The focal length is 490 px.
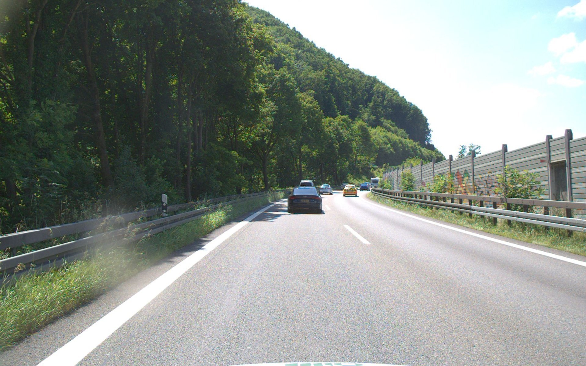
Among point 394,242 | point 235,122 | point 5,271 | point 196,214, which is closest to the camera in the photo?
point 5,271

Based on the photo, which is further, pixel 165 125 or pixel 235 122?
pixel 235 122

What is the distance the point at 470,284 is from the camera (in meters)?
7.66

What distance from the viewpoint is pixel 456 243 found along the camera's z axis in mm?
13243

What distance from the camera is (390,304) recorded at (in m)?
6.40

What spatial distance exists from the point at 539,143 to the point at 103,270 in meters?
17.3

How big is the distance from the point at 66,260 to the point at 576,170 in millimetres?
16017

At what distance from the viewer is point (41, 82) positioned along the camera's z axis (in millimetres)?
16958

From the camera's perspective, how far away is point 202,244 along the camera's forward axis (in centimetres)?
1246

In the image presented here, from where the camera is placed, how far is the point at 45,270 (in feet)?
19.8

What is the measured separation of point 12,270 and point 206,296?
91.3 inches

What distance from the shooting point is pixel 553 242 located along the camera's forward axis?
45.1ft

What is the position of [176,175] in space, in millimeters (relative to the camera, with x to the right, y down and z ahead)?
(-6420, -223, 26034)

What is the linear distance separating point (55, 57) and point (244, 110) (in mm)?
26258

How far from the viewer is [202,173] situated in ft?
101

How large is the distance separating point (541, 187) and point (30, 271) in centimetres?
1696

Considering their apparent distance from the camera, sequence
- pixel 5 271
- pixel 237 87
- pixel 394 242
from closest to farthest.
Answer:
1. pixel 5 271
2. pixel 394 242
3. pixel 237 87

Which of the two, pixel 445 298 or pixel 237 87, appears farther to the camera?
pixel 237 87

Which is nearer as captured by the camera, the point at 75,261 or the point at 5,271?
the point at 5,271

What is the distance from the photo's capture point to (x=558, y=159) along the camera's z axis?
1770 cm

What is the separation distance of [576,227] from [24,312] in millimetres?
12741

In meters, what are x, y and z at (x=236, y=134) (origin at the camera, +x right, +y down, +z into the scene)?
(-6.10, -4.28, 49.09)

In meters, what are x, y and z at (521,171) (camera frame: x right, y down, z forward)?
(9.38, -0.33, 20.66)
